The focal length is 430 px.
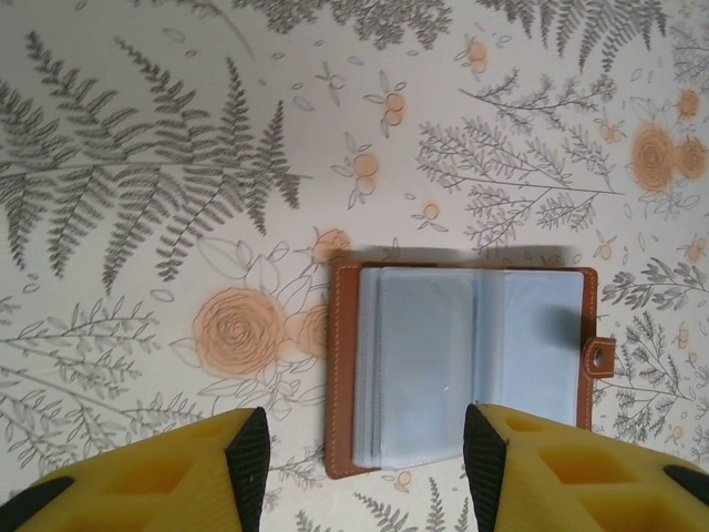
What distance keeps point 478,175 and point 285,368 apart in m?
0.14

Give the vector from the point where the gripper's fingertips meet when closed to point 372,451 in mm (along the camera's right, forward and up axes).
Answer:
(5, 109, -53)

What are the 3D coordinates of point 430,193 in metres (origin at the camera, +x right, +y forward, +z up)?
(0.038, 0.228, 0.039)

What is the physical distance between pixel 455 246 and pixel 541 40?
5.39 inches

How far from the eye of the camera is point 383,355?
202mm

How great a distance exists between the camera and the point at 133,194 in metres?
0.18

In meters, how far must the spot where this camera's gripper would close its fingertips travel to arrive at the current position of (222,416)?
0.03

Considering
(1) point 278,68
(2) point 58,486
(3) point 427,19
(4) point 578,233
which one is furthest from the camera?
(4) point 578,233

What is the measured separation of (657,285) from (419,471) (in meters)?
0.21

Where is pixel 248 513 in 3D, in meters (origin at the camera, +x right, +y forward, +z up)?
(-0.020, 0.079, -0.046)

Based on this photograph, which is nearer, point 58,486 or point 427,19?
point 58,486

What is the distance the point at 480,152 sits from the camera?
9.42 inches

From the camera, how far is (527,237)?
0.25 meters

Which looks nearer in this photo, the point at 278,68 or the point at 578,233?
the point at 278,68

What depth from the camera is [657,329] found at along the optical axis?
29.7 centimetres

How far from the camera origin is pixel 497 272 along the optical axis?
0.741 ft

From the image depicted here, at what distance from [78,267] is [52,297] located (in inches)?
0.57

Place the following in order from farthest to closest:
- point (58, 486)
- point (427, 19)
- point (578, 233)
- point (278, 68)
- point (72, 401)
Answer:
1. point (578, 233)
2. point (427, 19)
3. point (278, 68)
4. point (72, 401)
5. point (58, 486)

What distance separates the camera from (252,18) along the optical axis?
19.2cm

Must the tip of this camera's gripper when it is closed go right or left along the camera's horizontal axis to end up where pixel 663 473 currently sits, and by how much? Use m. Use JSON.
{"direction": "right", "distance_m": 0.042}

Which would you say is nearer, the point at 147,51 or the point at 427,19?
the point at 147,51

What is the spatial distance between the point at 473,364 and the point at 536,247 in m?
0.08

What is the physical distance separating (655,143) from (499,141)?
5.27 inches

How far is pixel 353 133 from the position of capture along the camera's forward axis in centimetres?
21.1

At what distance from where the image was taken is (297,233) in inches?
7.94

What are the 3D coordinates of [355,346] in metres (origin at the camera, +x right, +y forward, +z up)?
(-0.002, 0.203, -0.037)

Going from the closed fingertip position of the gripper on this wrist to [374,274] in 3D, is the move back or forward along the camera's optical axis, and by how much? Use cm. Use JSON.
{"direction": "forward", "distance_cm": 10.8}
